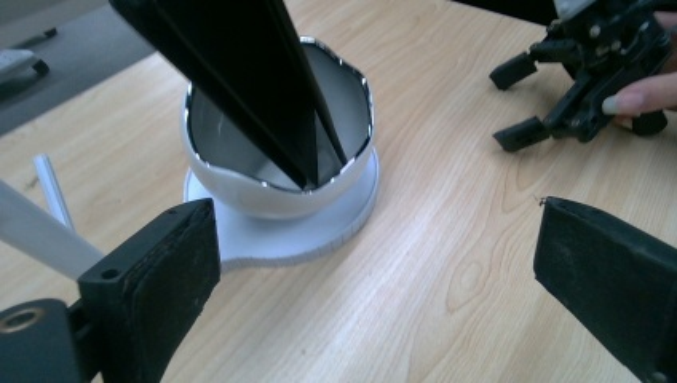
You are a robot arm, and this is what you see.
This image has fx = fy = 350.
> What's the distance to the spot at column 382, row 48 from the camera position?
42.9 centimetres
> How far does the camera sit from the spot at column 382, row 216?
28.4 centimetres
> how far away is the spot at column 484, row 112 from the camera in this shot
35.0 centimetres
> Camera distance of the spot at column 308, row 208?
22.8 centimetres
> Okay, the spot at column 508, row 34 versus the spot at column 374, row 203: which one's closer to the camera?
The spot at column 374, row 203
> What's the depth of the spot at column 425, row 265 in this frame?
25.5 centimetres
